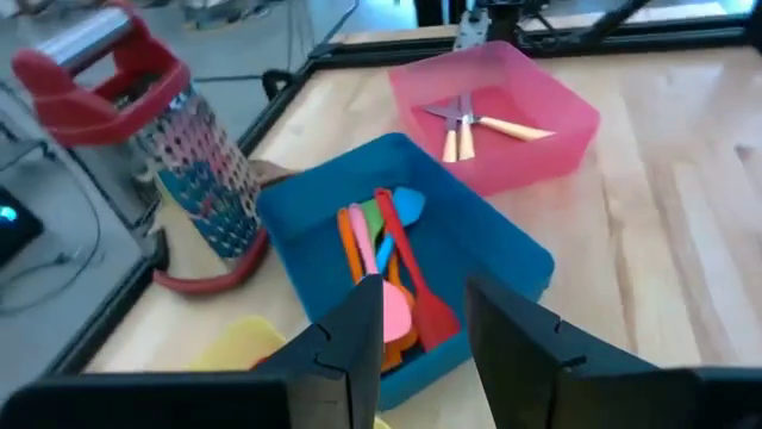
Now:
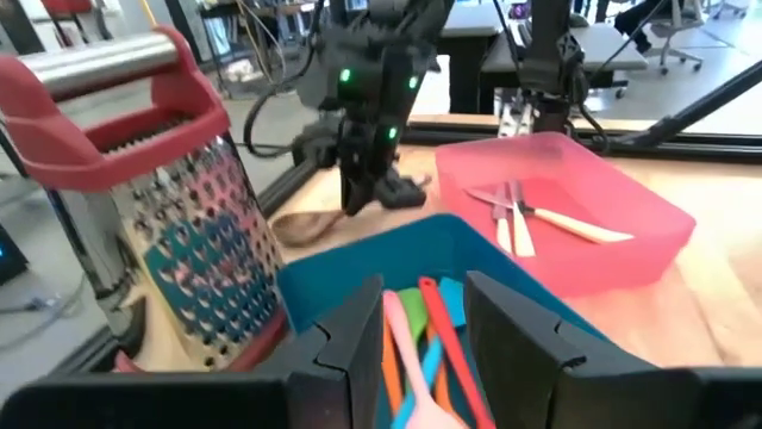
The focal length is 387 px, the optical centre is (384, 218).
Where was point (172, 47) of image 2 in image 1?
[126, 17]
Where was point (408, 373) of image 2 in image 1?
[367, 263]
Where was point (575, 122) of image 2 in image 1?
[529, 24]
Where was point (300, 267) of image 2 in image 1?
[275, 193]
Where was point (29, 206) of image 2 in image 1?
[25, 169]
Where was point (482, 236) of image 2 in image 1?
[421, 149]
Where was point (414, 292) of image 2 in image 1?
[373, 202]
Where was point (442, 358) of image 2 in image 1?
[393, 249]
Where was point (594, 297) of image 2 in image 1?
[520, 189]
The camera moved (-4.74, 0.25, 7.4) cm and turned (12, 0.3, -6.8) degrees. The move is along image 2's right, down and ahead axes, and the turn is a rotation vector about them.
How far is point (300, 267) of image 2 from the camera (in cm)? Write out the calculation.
In image 1: (275, 193)
Lens distortion: small
Without the rotation = (275, 193) rotated by (-12, -0.3, 6.8) degrees = (271, 261)
Parallax in x = 271 - 300 = -29 px
Pixels from centre = 271 - 384 = -113 px
Depth = (focal length * move right - pixels from centre * move ahead) / parallax = (387 * (-4.74) - (-113) * 7.4) / (-29) = (-1834.38 - (-836.2)) / (-29) = -998.18 / (-29) = 34.4 cm
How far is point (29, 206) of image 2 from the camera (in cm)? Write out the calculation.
In image 1: (25, 169)
Lens distortion: small
Without the rotation = (25, 169) rotated by (-12, -0.3, 6.8) degrees = (30, 208)
Parallax in y = 208 - 206 = 2 px, too small to triangulate
Depth by eye ≈ 250.8 cm
